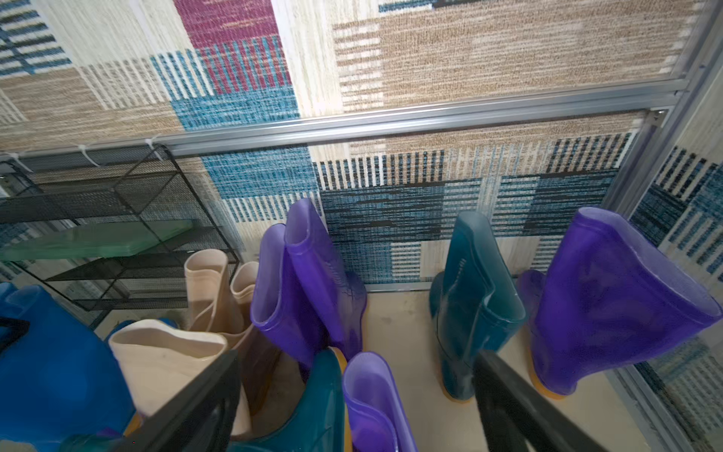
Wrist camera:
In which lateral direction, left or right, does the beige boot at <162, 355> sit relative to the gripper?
Left

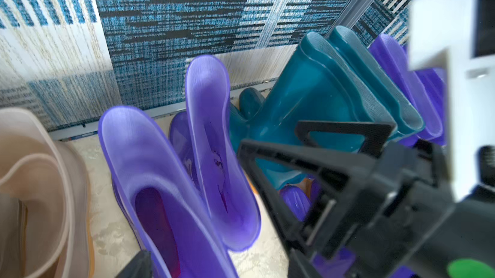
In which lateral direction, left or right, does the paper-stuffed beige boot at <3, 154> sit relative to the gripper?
Left

